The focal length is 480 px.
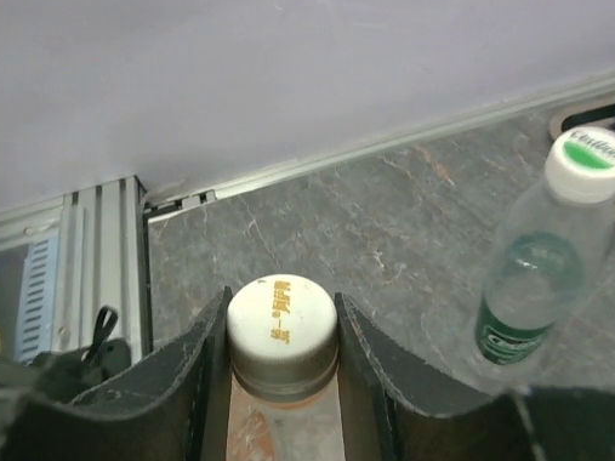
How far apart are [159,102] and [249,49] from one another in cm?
11.0

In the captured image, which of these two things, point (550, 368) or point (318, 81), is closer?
point (550, 368)

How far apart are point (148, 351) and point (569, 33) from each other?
58.1 cm

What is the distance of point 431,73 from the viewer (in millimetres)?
556

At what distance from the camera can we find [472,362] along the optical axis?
15.28 inches

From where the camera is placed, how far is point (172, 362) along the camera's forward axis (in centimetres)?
9.1

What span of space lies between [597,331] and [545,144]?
0.213 meters

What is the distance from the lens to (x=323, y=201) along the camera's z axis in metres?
0.508

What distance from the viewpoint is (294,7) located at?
457 mm

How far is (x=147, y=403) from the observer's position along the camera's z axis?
6.8cm

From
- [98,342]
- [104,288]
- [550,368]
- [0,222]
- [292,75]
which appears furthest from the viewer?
[0,222]

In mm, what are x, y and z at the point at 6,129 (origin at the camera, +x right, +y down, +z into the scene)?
(-310, -104, 477)

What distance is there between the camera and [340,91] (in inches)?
21.47

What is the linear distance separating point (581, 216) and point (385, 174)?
0.303m

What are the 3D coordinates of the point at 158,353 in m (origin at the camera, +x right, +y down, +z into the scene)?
(-0.031, 0.025, 0.096)

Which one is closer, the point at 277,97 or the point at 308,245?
the point at 308,245

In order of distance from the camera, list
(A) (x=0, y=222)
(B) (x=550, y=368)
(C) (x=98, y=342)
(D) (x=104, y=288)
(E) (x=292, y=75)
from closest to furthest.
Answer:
(B) (x=550, y=368)
(C) (x=98, y=342)
(D) (x=104, y=288)
(E) (x=292, y=75)
(A) (x=0, y=222)

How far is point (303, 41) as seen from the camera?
0.486m

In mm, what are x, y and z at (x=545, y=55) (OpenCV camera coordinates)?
(285, -210, 578)

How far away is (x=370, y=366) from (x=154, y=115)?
0.479 meters

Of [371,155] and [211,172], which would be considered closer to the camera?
[371,155]

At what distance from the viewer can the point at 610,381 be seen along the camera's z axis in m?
0.365

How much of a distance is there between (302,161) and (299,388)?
0.481 m
